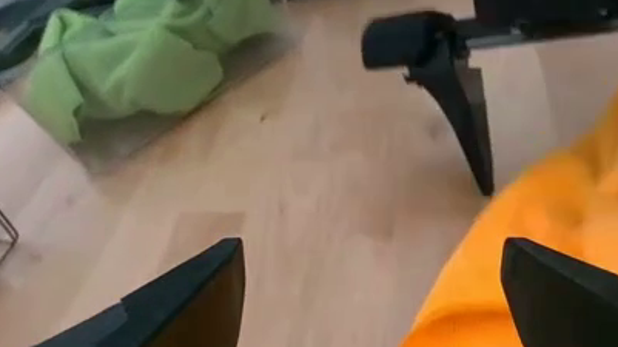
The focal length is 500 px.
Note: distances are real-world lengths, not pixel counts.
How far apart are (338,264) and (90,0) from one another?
51.9cm

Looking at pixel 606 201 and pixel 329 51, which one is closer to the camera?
pixel 606 201

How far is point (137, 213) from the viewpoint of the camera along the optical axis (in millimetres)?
349

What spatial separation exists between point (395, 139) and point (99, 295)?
209 millimetres

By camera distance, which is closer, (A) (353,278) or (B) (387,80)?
(A) (353,278)

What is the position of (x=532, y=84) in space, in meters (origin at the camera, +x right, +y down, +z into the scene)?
(0.151, -0.060, 0.331)

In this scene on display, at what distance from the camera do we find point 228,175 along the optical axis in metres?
0.352

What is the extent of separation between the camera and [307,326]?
252 mm

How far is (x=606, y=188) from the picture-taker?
0.233 m

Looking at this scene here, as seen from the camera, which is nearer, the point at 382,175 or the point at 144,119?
the point at 382,175

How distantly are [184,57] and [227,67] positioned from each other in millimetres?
45

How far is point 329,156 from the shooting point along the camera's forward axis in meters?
0.336

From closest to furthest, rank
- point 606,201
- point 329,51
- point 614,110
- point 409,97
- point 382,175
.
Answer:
point 606,201 < point 614,110 < point 382,175 < point 409,97 < point 329,51

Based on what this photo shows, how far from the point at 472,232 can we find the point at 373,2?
301 millimetres

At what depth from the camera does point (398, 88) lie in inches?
14.49

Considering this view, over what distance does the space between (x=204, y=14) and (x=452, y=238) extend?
25.7 cm

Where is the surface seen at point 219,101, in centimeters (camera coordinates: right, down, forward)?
(-7.5, -6.1, 42.3)

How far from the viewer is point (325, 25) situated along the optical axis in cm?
46.5

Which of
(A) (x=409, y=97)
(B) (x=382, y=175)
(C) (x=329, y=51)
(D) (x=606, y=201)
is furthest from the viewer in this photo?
(C) (x=329, y=51)

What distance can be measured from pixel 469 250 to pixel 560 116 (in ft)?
0.414

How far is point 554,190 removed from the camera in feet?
0.795

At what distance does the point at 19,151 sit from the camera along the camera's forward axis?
0.456m

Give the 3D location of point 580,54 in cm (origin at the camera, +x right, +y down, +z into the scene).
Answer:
(18.8, -8.2, 33.8)
